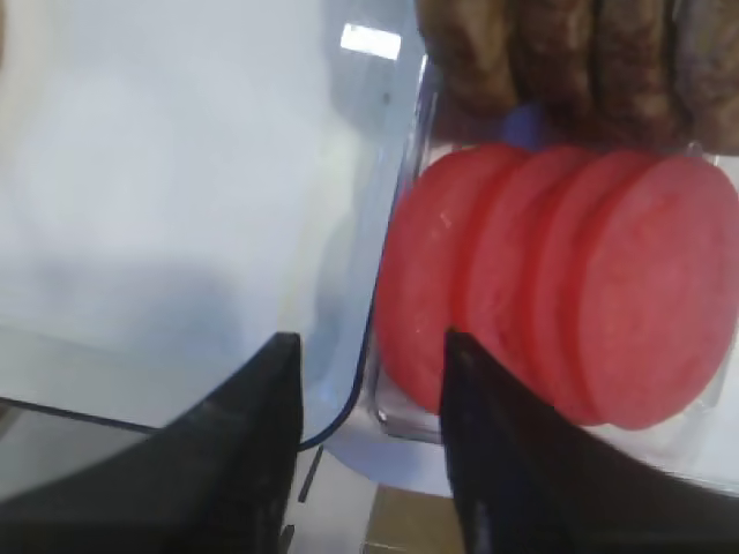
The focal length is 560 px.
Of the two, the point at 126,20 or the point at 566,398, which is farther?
the point at 126,20

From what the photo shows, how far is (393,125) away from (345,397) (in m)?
0.092

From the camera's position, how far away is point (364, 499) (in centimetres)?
21.4

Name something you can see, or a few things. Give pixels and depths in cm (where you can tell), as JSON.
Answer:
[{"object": "red slices", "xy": [554, 290], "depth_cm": 15.4}, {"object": "clear box", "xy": [398, 428]}]

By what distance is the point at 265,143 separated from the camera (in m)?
0.193

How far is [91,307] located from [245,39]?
107mm

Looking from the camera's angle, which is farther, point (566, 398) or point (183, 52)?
point (183, 52)

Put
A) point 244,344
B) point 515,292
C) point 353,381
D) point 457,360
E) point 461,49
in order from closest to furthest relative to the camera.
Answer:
point 457,360 → point 461,49 → point 515,292 → point 353,381 → point 244,344

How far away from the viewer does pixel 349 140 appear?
0.192 m

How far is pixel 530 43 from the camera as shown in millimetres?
135

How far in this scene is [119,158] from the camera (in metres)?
0.194

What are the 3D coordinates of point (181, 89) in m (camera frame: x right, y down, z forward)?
(-0.064, -0.057, 0.191)

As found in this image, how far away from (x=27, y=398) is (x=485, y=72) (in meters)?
0.170

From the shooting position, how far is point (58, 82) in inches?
7.54

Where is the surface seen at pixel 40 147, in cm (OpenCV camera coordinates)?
(-11.3, -3.8, 19.4)

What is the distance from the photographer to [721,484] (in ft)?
0.688

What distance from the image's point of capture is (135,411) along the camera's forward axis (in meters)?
0.186
